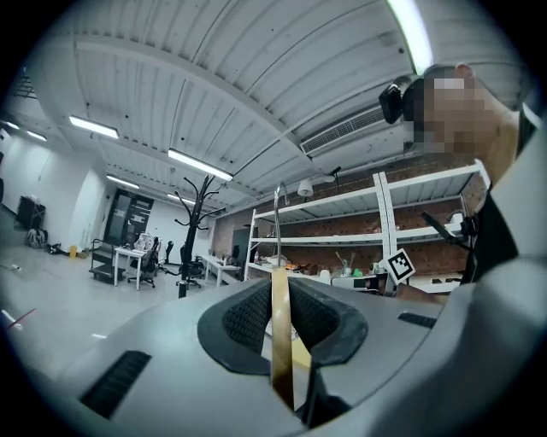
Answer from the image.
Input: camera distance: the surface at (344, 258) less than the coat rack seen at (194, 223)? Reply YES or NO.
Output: NO
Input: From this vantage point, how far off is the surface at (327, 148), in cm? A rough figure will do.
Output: 158 centimeters
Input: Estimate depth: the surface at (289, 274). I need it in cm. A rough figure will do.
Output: 146 centimeters
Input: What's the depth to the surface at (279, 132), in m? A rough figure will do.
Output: 1.48 meters
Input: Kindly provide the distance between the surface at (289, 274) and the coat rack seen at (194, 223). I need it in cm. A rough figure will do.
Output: 117 centimeters
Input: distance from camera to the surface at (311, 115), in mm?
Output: 1177 millimeters
